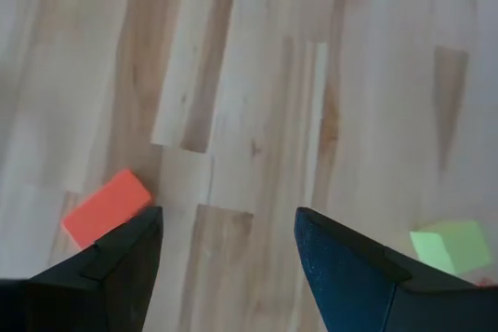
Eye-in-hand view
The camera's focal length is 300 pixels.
forward distance from the fingertips along the approach axis to the green block: 3.2 in
the green block left/right from fingers: Right: 6.3 in
